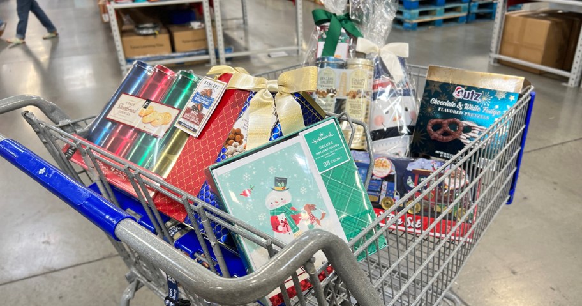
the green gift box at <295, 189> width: 9.0 inches.
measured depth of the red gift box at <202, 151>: 38.6 inches.
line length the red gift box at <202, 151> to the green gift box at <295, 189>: 7.9 inches.
